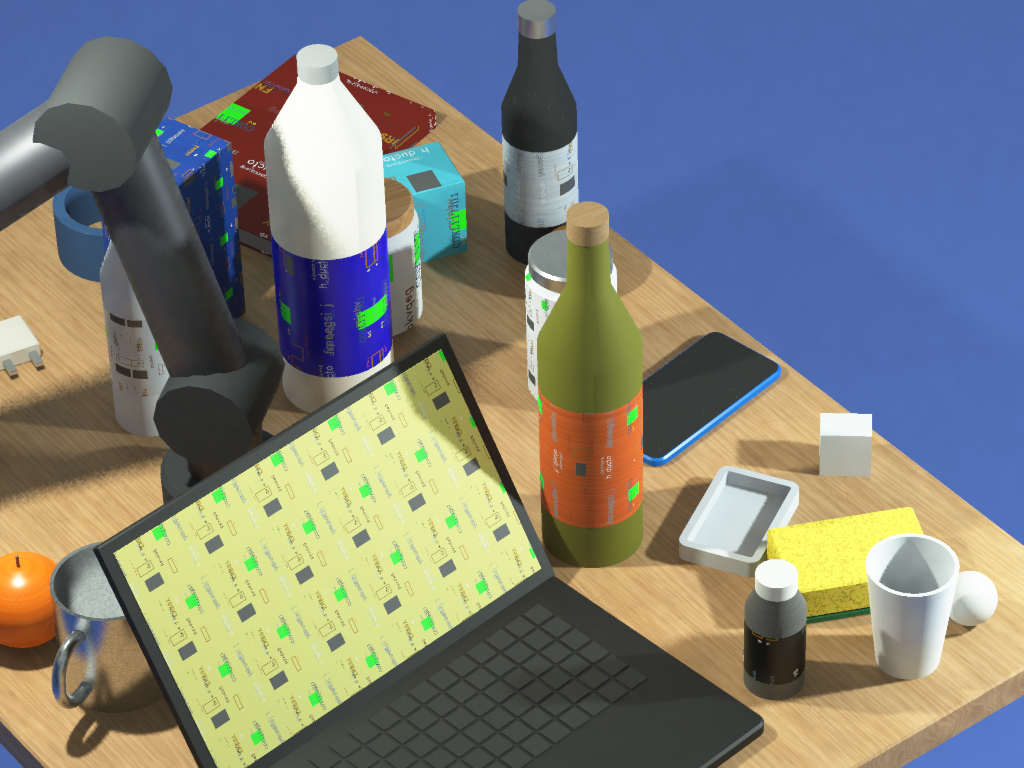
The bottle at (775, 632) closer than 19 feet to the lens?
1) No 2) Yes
2
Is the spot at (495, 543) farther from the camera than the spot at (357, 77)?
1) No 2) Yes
1
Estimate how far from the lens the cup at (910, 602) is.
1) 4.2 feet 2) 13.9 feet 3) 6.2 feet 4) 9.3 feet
4
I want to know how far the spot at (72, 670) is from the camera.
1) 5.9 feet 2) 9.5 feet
2
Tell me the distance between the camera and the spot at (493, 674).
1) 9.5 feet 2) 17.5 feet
1
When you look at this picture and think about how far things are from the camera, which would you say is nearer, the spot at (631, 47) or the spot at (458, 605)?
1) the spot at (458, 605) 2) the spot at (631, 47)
1
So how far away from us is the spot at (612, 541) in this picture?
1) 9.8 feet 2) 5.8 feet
1
